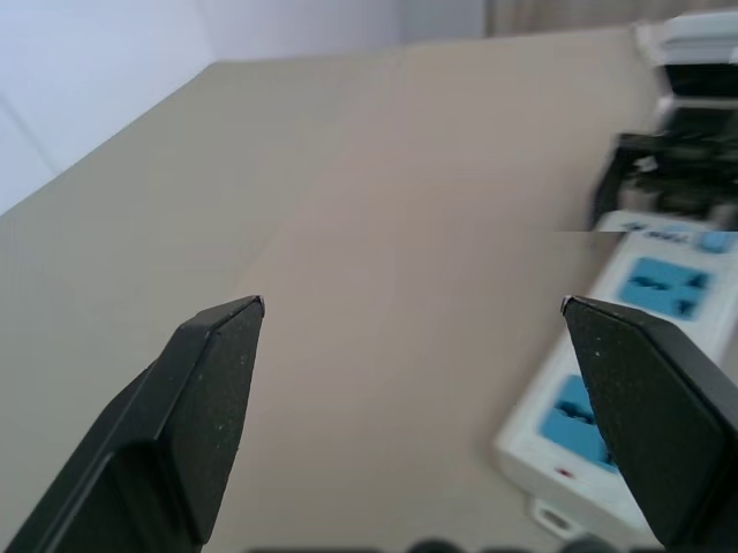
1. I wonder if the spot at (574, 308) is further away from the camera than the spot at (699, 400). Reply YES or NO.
YES
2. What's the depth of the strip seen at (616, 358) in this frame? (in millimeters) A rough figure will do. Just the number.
82
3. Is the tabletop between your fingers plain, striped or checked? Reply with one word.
Plain
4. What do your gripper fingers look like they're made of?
They look like they're made of black plastic.
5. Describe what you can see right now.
Two black gripper fingers reach over a beige tabletop, with a white power strip with blue socket panels on the right and a dark, blurry object behind it.
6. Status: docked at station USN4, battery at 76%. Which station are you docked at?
I'm docked at station USN4.
